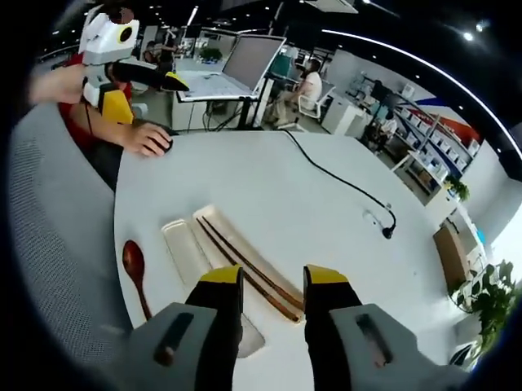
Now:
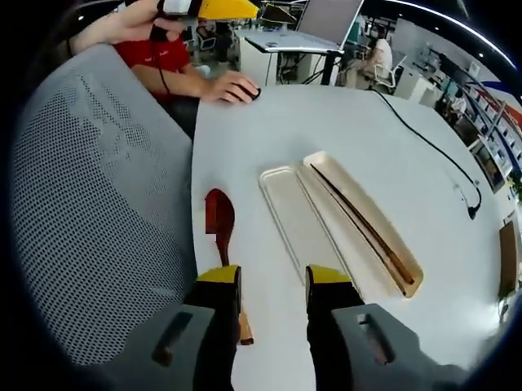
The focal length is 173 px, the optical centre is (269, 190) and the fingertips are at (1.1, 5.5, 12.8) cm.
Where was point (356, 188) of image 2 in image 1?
[238, 235]
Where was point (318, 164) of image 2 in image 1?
[208, 216]
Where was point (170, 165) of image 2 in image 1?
[96, 216]
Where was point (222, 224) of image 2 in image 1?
[136, 270]
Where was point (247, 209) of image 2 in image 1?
[154, 257]
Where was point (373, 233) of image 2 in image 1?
[256, 272]
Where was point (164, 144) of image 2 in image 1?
[91, 198]
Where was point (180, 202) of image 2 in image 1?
[105, 251]
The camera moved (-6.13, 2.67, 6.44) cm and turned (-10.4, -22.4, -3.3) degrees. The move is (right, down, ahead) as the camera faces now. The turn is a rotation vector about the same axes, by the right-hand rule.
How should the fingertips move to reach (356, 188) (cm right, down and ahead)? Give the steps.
In image 1: (238, 235)
Lens distortion: too large to triangulate
Depth ≈ 22.1 cm
Right of the camera ≈ 12.1 cm
Down from the camera ≈ -0.2 cm
Offset = (right, down, depth) − fingertips = (12.1, -0.2, 22.1) − (1.1, 5.5, 12.8) = (11.0, -5.7, 9.3) cm
Would the fingertips close on that exact spot? no
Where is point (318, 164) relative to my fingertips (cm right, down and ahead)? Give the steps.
In image 1: (208, 216)
Lens distortion: too large to triangulate
Depth ≈ 25.1 cm
Right of the camera ≈ 7.3 cm
Down from the camera ≈ -3.9 cm
Offset = (right, down, depth) − fingertips = (7.3, -3.9, 25.1) − (1.1, 5.5, 12.8) = (6.2, -9.4, 12.3) cm
Would the fingertips close on that exact spot? no
